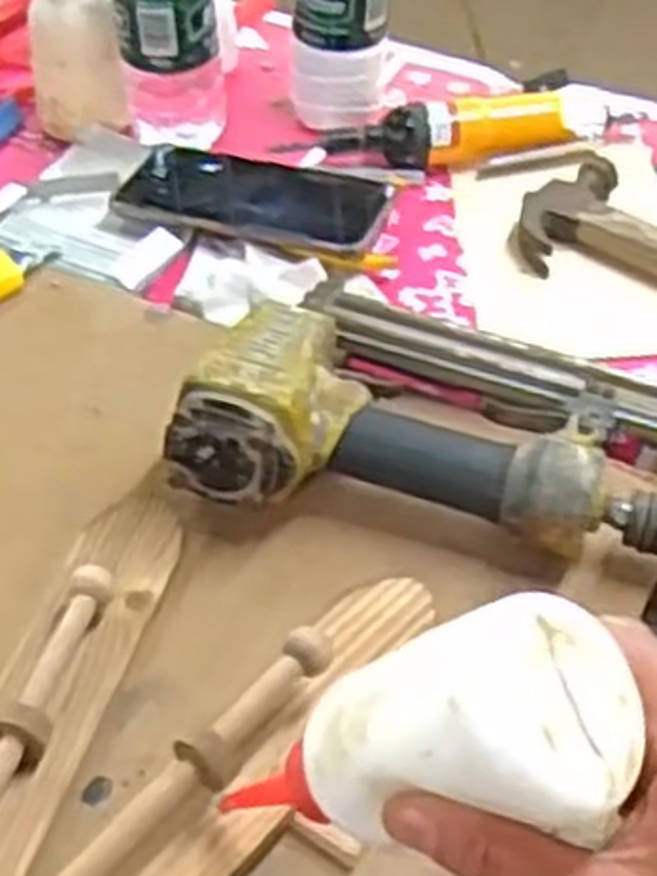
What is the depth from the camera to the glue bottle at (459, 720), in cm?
36.6
